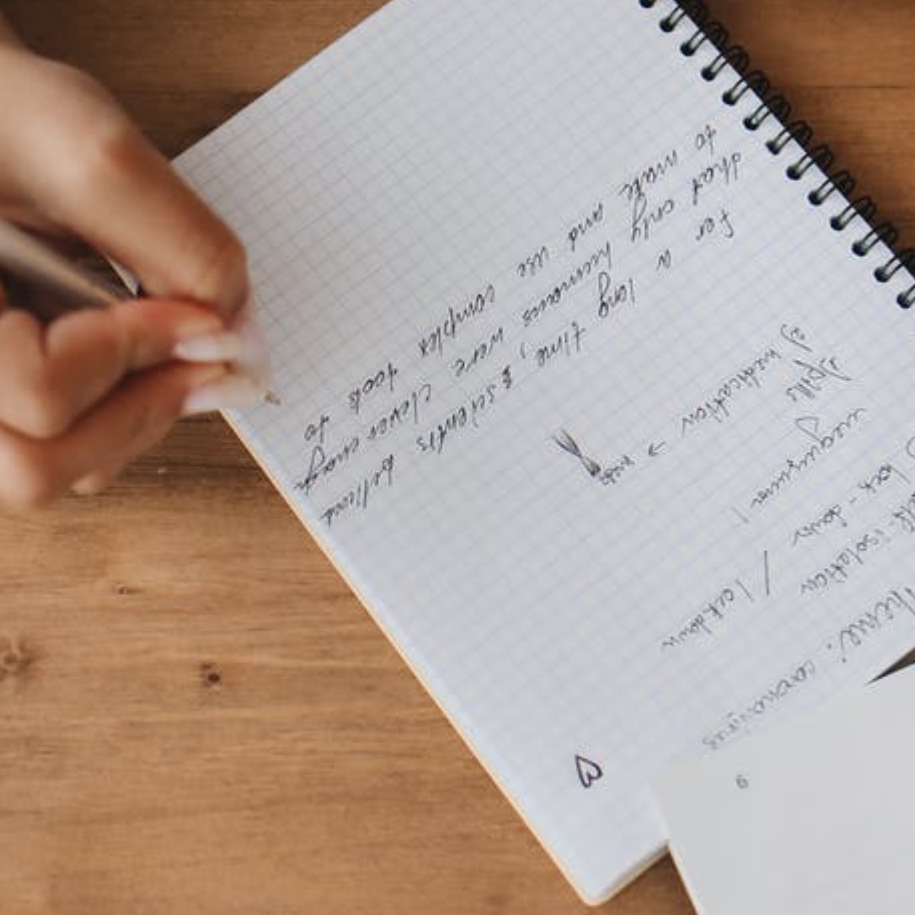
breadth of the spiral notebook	13 centimeters
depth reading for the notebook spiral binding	40 centimeters
